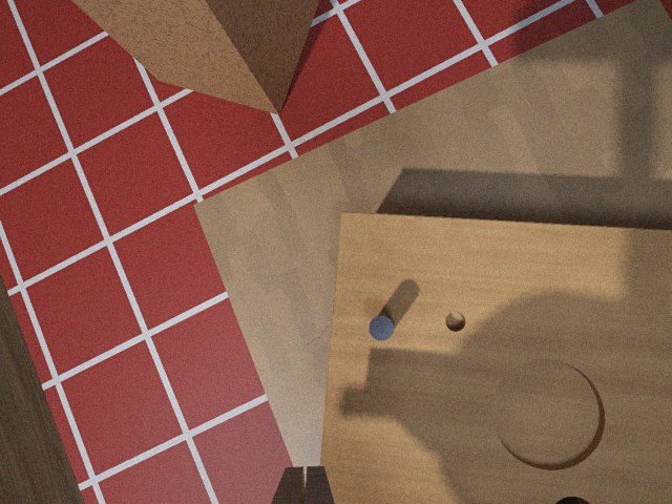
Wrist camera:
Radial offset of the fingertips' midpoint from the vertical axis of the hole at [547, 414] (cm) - 7 cm
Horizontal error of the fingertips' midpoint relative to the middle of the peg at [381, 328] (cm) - 4 cm
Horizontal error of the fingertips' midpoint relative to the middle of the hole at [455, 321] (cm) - 6 cm
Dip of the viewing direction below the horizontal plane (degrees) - 80 deg
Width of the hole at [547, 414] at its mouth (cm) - 4 cm
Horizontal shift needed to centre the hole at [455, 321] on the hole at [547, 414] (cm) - 4 cm
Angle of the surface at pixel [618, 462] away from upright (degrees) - 90 deg
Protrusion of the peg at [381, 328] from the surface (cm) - 3 cm
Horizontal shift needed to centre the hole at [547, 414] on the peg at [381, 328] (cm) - 6 cm
